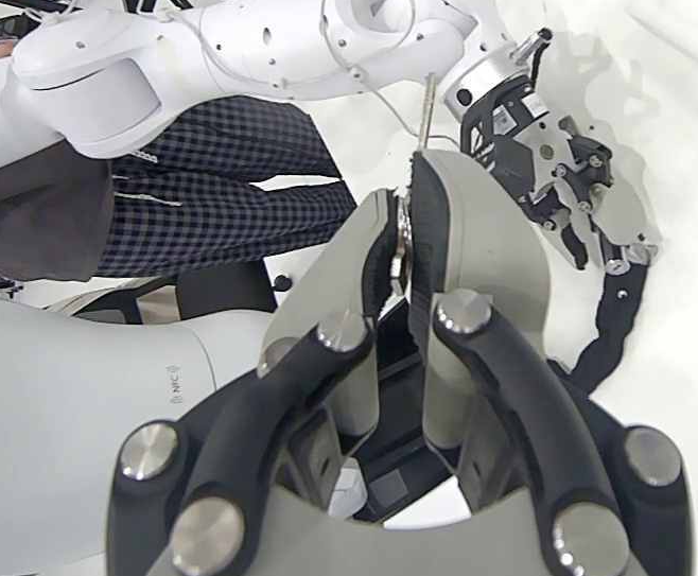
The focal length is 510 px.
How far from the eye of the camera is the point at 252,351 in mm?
604

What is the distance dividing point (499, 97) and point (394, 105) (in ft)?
0.956

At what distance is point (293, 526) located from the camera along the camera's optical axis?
0.068m

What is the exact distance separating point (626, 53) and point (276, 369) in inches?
17.84

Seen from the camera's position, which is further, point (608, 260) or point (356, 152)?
point (356, 152)

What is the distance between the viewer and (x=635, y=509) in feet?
0.222

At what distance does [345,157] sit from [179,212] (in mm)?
369

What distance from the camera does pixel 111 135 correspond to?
18.76 inches

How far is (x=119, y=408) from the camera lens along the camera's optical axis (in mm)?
506

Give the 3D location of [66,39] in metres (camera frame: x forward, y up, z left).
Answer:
(0.428, 0.209, 0.244)

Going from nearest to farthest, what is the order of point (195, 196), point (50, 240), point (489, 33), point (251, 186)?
point (489, 33)
point (50, 240)
point (195, 196)
point (251, 186)

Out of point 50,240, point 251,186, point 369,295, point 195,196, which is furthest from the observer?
point 251,186

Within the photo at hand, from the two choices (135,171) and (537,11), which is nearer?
(537,11)

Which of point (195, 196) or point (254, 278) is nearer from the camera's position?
point (195, 196)

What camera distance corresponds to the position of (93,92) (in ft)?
1.464

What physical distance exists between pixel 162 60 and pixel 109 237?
1.699ft

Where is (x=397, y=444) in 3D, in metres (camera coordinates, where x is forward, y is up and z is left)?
(0.998, -0.286, -0.086)

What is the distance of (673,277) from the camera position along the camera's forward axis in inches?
15.28

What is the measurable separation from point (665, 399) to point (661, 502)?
0.405 meters

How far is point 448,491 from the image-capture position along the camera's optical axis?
920 millimetres

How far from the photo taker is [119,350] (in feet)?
1.750

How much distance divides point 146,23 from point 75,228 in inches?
20.24

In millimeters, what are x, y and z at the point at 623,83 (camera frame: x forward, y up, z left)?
(399, 178, -240)
